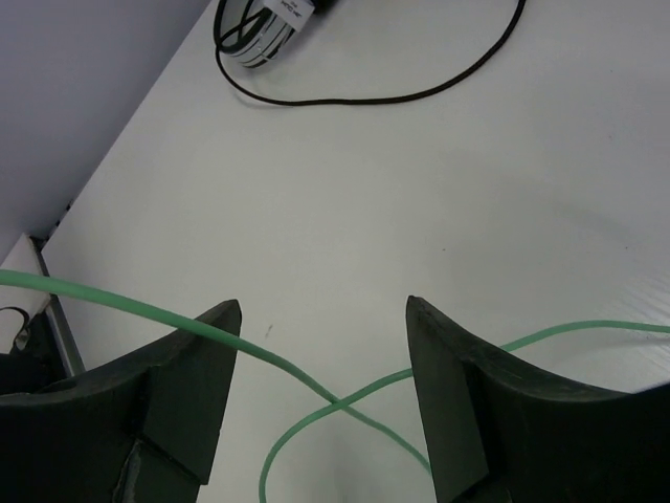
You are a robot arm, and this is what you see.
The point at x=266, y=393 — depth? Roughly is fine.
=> I'd say 31 cm.
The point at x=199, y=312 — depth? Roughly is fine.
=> I'd say 37 cm.
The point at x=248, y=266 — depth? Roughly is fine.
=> I'd say 36 cm.
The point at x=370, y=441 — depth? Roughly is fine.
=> I'd say 25 cm.
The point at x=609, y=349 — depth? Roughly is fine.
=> I'd say 20 cm.
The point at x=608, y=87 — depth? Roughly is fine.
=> I'd say 25 cm.
